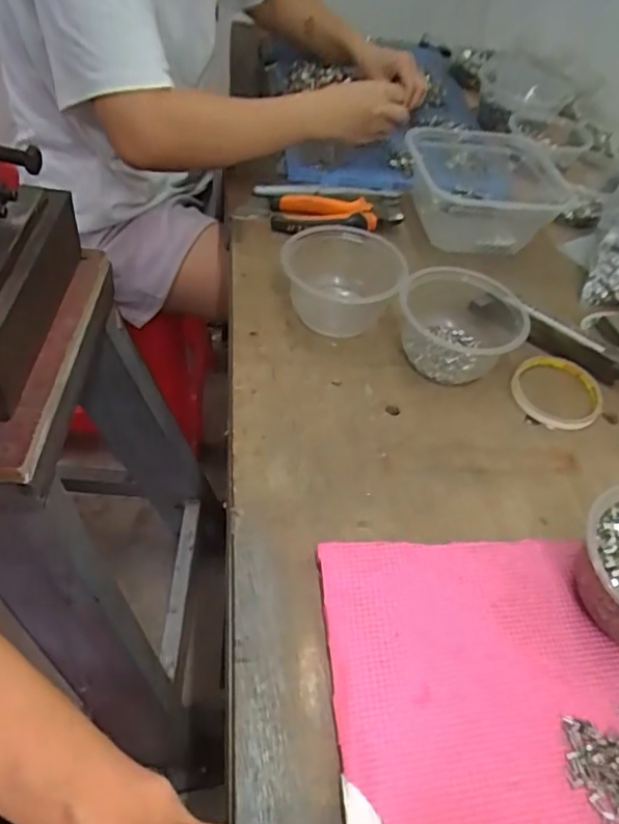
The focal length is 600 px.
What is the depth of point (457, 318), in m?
0.533
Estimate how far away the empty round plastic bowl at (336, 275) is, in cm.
57.6
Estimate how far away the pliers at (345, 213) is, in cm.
68.7
